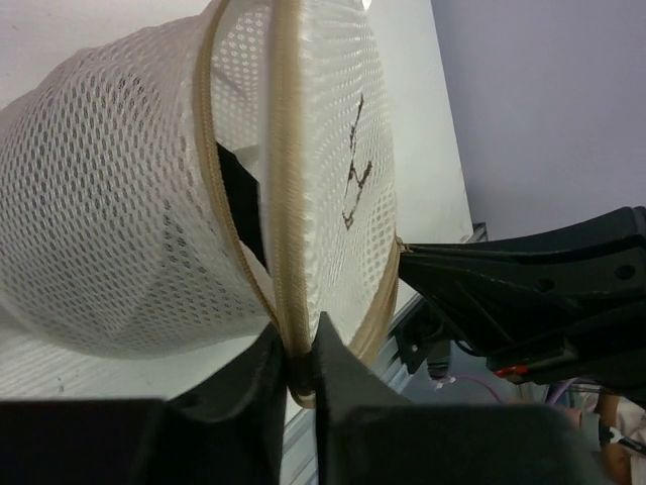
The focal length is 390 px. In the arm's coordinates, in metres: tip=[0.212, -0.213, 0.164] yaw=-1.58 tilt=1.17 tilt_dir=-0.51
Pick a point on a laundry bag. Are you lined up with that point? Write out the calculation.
Laundry bag: pixel (198, 189)
Where the gripper would land if lowered straight down: (129, 299)
Gap right in the picture ≈ -0.050 m (as if seen from straight overhead; perspective puts the point's pixel right of the landing spot)
Gap up in the picture ≈ 0.037 m
Picture right, in the arm's axes = (cos(yaw), sin(yaw)) = (cos(-1.58), sin(-1.58)) = (-0.009, -1.000)
Picture up, in the arm's axes = (-sin(yaw), cos(yaw)) = (1.000, -0.009)
Move = gap right × picture right + gap up × picture up = -0.050 × (-0.009, -1.000) + 0.037 × (1.000, -0.009) = (0.037, 0.050) m
New position = tip + move = (0.212, -0.213) + (0.037, 0.050) = (0.249, -0.163) m
Length of the move = √(0.037² + 0.050²) = 0.062 m
Lined up (within 0.02 m)? 0.062 ≥ 0.02, so no
